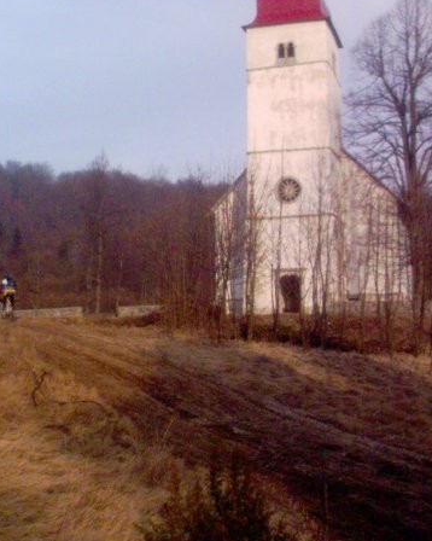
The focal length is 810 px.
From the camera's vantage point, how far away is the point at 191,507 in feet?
16.3

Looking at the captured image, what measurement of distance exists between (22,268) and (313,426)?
57677 mm

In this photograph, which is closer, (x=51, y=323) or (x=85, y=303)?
(x=51, y=323)

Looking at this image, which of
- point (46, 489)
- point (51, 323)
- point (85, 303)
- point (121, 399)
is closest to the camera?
point (46, 489)

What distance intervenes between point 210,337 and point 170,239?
146 inches

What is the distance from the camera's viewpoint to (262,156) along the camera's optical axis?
37681 millimetres

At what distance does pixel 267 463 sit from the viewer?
981cm

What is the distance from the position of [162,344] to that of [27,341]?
4.86 meters

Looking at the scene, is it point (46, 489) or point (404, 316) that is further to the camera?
point (404, 316)

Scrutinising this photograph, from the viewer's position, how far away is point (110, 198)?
53926 millimetres

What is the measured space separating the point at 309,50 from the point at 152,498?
32.8 metres

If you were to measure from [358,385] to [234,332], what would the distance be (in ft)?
22.3

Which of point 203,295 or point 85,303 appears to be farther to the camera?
point 85,303

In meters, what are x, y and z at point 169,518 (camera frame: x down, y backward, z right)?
(1.52, -4.96, -0.29)

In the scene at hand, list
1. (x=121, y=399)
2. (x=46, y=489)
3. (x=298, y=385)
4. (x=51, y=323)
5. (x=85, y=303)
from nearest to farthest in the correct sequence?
(x=46, y=489)
(x=121, y=399)
(x=298, y=385)
(x=51, y=323)
(x=85, y=303)

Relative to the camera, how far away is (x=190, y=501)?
197 inches

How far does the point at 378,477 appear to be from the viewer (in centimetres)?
959

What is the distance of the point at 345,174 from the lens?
3559 centimetres

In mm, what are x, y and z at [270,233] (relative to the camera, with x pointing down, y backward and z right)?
(-1379, -30242, 2058)

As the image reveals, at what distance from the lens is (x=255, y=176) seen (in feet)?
89.3

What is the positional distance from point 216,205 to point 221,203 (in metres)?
0.32

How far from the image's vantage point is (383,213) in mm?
26889

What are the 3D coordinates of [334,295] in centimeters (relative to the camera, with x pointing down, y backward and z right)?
(82, -2664, 393)
